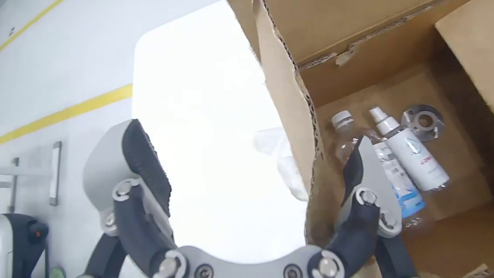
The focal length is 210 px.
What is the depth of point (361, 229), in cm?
7.1
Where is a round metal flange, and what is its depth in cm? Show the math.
Location: (422, 122)
Endpoints: (409, 107), (439, 135)
Size in pixels = √((439 − 409)² + (135 − 107)²) = 41 px
Physical size ≈ 5.6 cm
Depth = focal length × physical size ÷ size in pixels = 210 × 5.6 ÷ 41 = 28.7 cm
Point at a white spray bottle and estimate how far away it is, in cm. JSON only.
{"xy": [416, 157], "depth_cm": 26.5}
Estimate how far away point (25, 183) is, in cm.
162.4
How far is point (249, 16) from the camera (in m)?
0.199
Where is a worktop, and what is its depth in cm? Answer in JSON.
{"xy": [189, 69], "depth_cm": 48.8}
